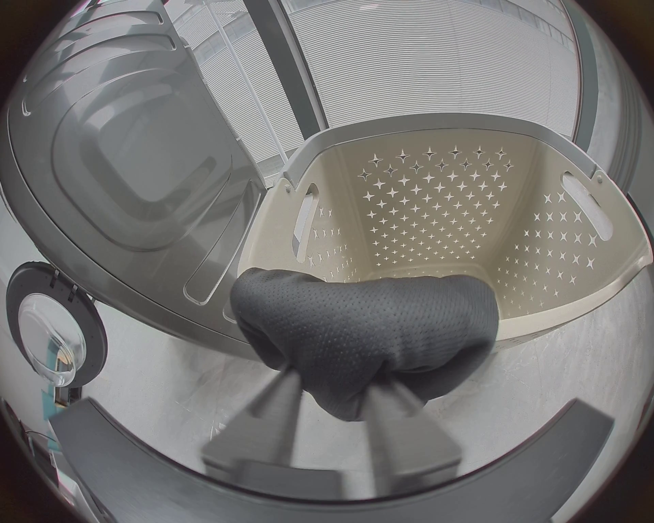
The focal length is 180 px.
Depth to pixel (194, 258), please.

The picture puts pixel (194, 258) at a depth of 22.1 cm.

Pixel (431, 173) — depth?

Pixel (431, 173) sits 22.9 cm from the camera.

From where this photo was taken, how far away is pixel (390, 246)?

The distance from the camera to pixel (390, 246) is 37.9 cm.

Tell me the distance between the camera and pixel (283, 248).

In camera coordinates, pixel (283, 248) has a depth of 14.2 cm.

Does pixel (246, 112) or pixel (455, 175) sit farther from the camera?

Ranking pixel (246, 112) and pixel (455, 175) by depth, the farther comes out as pixel (246, 112).

